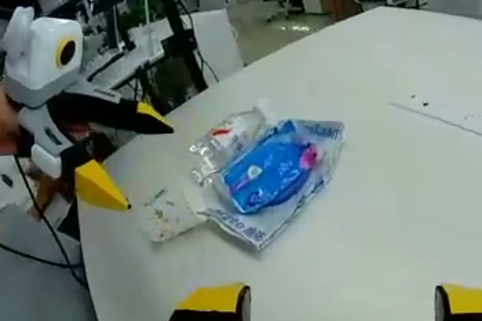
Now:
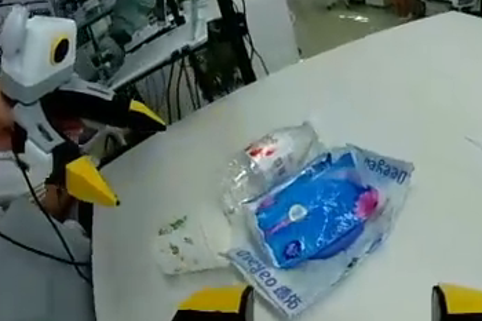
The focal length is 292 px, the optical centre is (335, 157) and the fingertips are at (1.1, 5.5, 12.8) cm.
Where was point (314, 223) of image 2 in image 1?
[268, 177]
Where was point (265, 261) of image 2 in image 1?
[233, 211]
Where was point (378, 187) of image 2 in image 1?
[316, 143]
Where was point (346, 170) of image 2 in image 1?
[290, 134]
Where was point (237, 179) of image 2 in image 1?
[204, 155]
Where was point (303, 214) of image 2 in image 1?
[259, 172]
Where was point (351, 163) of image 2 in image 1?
[293, 128]
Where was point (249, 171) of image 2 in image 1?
[213, 148]
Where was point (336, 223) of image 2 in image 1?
[286, 175]
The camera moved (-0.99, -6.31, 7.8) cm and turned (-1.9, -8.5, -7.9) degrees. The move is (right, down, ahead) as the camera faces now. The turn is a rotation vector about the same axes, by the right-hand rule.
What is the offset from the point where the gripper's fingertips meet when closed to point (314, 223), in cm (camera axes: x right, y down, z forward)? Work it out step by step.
Match in image 1: (268, 177)
Lens distortion: small
Without the rotation = (268, 177) rotated by (1.9, 8.5, 7.9) degrees = (311, 161)
Parallax in y = 161 - 223 = -62 px
Pixels from centre = 161 - 157 = 4 px
Depth = (focal length * move down - pixels from centre * move ahead) / parallax = (292 * (-6.31) - 4 * 7.8) / (-62) = (-1842.52 - 31.2) / (-62) = -1873.72 / (-62) = 30.2 cm
Right of the camera ~ -2.2 cm
Down from the camera ~ 7.0 cm
From the fingertips = (right, down, depth) - fingertips = (-2.2, 7.0, 30.2) - (1.1, 5.5, 12.8) = (-3.3, 1.5, 17.4) cm
Between the fingers? no
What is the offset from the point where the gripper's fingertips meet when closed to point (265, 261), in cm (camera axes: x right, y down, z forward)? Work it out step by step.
Match in image 1: (233, 211)
Lens distortion: small
Without the rotation = (233, 211) rotated by (1.9, 8.5, 7.9) degrees = (274, 188)
Parallax in y = 188 - 261 = -73 px
Pixels from centre = 188 - 157 = 31 px
Depth = (focal length * move down - pixels from centre * move ahead) / parallax = (292 * (-6.31) - 31 * 7.8) / (-73) = (-1842.52 - 241.8) / (-73) = -2084.32 / (-73) = 28.6 cm
Right of the camera ~ -7.4 cm
Down from the camera ~ 10.8 cm
From the fingertips = (right, down, depth) - fingertips = (-7.4, 10.8, 28.6) - (1.1, 5.5, 12.8) = (-8.5, 5.3, 15.8) cm
Between the fingers? no
